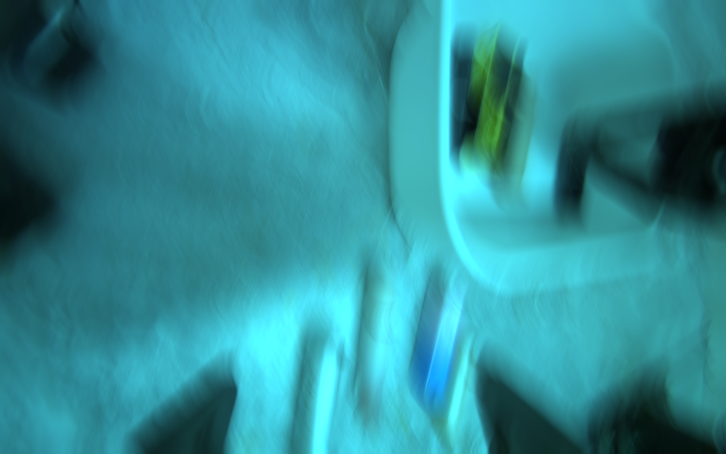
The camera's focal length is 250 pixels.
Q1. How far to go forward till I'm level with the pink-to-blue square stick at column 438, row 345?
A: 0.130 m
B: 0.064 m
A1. B: 0.064 m

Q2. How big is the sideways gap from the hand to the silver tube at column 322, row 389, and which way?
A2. left 0.019 m

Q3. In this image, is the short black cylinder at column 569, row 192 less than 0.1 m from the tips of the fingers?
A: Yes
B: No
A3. B: No

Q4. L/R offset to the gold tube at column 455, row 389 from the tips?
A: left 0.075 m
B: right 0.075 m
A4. B: right 0.075 m

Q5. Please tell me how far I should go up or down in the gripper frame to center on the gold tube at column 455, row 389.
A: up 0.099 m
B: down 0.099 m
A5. B: down 0.099 m

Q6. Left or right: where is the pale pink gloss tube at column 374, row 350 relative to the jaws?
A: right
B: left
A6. A: right

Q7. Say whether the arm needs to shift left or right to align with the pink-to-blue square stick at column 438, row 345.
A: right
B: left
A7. A: right

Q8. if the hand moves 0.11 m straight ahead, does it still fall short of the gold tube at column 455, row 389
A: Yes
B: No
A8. B: No

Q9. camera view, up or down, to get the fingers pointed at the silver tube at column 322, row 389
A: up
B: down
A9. B: down

